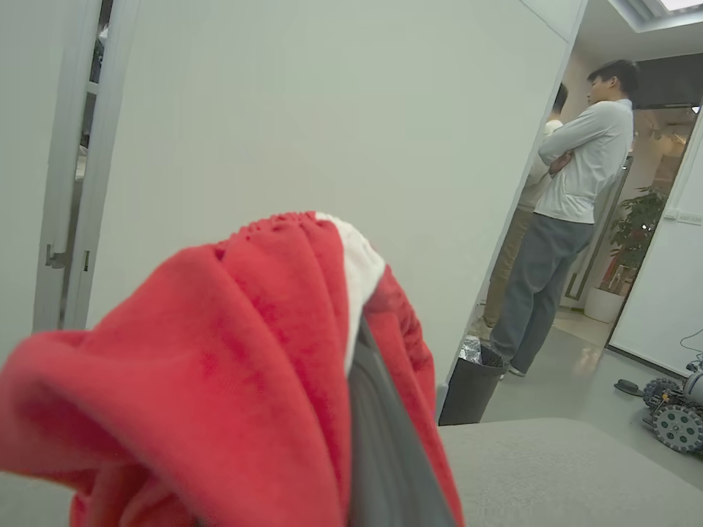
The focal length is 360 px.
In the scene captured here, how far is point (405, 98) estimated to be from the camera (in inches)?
30.28

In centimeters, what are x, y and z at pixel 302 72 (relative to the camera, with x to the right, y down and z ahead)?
(-8.9, -35.1, 64.4)

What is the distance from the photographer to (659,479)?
0.65 m

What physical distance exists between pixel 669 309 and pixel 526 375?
156.1 cm

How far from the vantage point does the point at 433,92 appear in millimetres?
801

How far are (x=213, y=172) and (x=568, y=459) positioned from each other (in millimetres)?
778

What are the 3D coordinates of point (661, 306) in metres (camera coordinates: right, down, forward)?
(2.326, 0.322, 2.877)

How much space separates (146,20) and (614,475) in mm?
1039

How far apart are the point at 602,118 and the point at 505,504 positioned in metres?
1.78

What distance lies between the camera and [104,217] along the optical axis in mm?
544

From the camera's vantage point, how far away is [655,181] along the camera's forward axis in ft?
11.37

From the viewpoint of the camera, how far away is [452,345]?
109.7cm

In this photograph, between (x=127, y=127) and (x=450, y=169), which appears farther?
(x=450, y=169)

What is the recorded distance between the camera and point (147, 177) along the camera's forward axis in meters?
0.56

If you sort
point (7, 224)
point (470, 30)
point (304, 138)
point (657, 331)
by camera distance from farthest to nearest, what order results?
point (657, 331)
point (470, 30)
point (304, 138)
point (7, 224)

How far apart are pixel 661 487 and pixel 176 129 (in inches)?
39.65

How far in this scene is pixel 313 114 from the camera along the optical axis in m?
0.68

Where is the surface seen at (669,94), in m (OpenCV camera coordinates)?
(2.644, -1.413, 3.135)

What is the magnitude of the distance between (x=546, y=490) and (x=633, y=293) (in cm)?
320.9

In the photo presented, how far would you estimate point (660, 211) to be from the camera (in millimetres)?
3006

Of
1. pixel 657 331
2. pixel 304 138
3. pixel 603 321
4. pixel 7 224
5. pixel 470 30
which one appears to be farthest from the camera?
pixel 603 321

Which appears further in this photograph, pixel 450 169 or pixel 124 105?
pixel 450 169

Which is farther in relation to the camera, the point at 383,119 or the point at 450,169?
the point at 450,169
